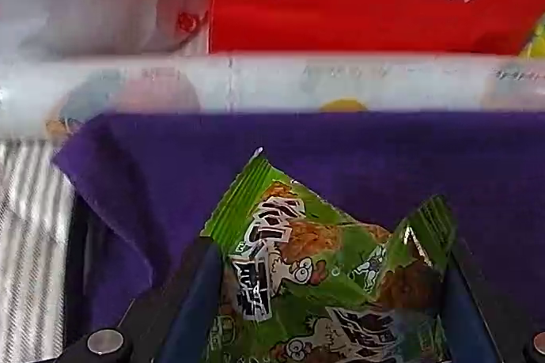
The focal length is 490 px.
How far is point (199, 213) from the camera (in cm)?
23.3
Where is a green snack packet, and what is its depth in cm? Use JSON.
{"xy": [325, 295], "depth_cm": 9.7}
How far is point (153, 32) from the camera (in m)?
0.285
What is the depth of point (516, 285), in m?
0.242
